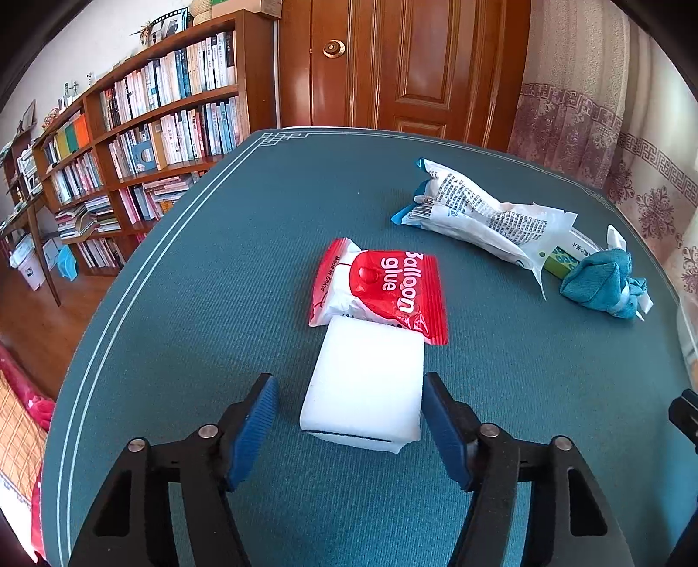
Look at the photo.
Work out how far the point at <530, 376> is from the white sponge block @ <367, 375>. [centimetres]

They're about 10.7 cm apart.

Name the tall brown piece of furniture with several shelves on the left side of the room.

a bookcase

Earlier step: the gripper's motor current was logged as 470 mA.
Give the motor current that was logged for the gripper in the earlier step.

The logged motor current was 470 mA.

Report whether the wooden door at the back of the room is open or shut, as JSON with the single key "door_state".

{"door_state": "shut"}

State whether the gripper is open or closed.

partly open

